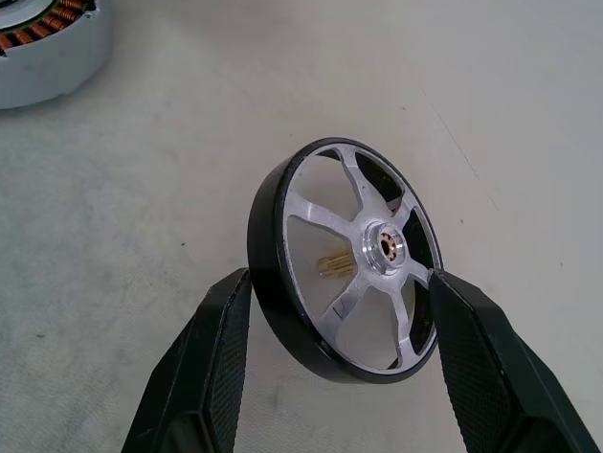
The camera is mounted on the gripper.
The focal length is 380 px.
pixel (194, 421) camera depth = 6.3 cm
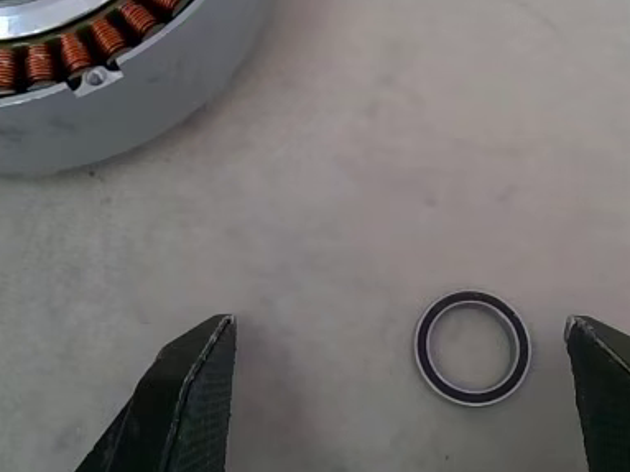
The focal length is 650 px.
pixel (395, 81) camera depth = 12.8 cm
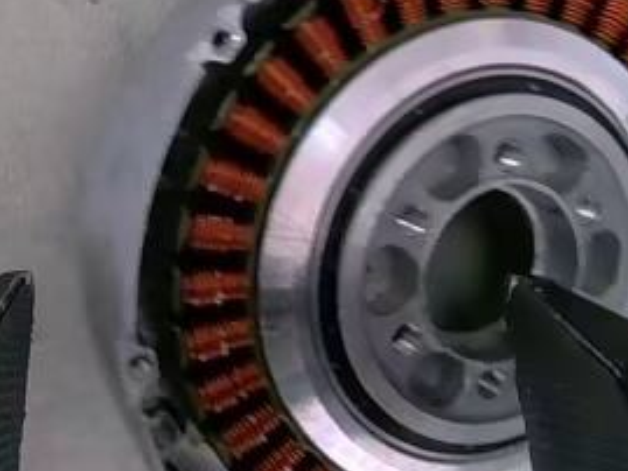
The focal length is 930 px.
pixel (45, 204) camera depth = 11.4 cm
